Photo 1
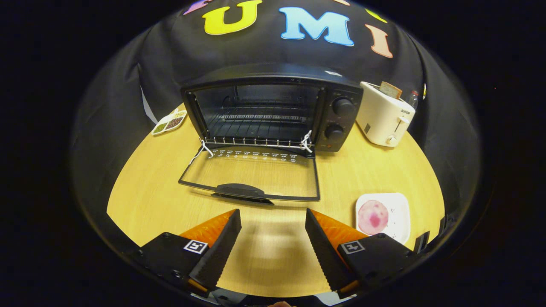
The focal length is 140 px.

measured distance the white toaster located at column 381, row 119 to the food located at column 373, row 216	27 centimetres
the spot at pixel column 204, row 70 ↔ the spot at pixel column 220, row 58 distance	11 centimetres
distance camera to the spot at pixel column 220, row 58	43 centimetres
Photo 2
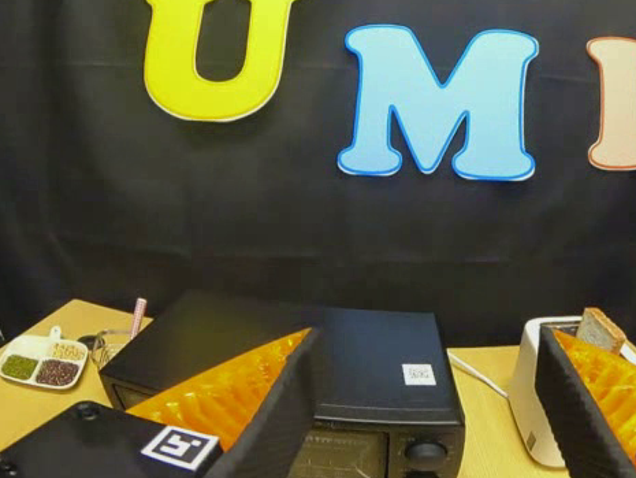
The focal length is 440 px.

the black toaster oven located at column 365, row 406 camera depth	36 centimetres
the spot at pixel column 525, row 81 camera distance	63 centimetres
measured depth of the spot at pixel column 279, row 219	75 centimetres
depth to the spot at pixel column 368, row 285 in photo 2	77 centimetres
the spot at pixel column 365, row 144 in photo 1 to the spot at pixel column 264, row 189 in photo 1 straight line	32 centimetres
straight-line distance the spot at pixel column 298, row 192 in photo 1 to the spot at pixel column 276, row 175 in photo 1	6 centimetres
